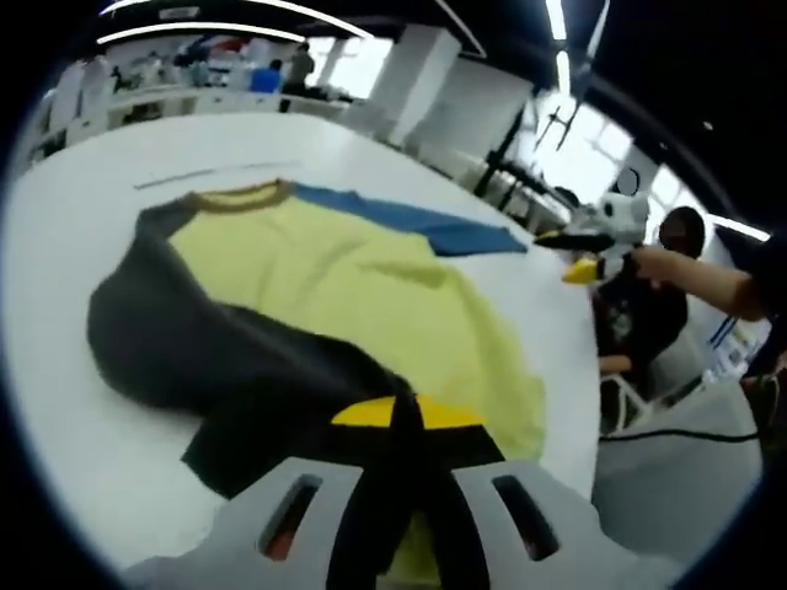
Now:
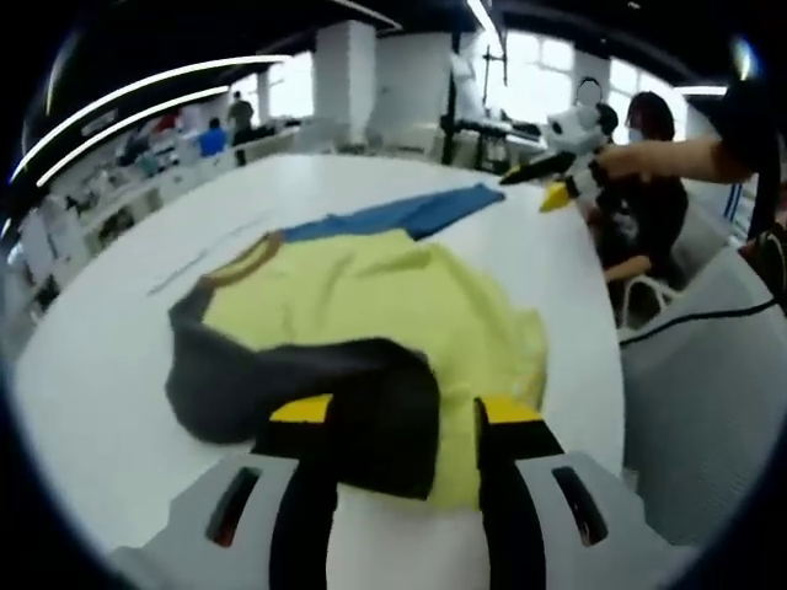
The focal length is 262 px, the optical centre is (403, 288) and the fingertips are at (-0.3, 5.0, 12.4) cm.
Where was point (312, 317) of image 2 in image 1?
[292, 290]
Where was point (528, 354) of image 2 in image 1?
[530, 427]
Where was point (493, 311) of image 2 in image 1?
[505, 366]
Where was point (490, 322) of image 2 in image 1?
[494, 376]
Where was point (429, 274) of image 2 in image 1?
[440, 298]
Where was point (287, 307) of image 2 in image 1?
[268, 266]
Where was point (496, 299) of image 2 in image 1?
[512, 353]
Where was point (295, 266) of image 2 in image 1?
[296, 225]
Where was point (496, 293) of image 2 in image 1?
[512, 347]
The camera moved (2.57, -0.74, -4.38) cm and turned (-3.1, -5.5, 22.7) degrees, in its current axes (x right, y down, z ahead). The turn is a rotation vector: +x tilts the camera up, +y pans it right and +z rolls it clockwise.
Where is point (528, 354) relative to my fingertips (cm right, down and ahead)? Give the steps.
In image 1: (530, 427)
Lens distortion: too large to triangulate
Depth ≈ 16.7 cm
Right of the camera ≈ 8.8 cm
Down from the camera ≈ 4.7 cm
From the fingertips = (right, down, depth) - fingertips = (8.8, 4.7, 16.7) - (-0.3, 5.0, 12.4) = (9.1, -0.3, 4.3) cm
Between the fingers? no
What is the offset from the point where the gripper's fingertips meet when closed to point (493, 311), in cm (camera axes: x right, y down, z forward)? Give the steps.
In image 1: (505, 366)
Lens distortion: too large to triangulate
Depth ≈ 20.2 cm
Right of the camera ≈ 7.3 cm
Down from the camera ≈ 1.9 cm
From the fingertips = (right, down, depth) - fingertips = (7.3, 1.9, 20.2) - (-0.3, 5.0, 12.4) = (7.6, -3.1, 7.8) cm
Between the fingers? no
